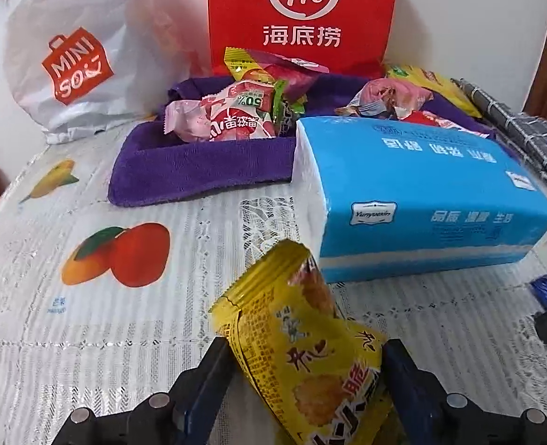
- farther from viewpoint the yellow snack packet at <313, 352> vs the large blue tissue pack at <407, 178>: large blue tissue pack
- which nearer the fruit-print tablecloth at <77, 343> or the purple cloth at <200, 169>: fruit-print tablecloth
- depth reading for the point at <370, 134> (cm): 14.1
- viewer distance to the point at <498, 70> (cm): 41.4
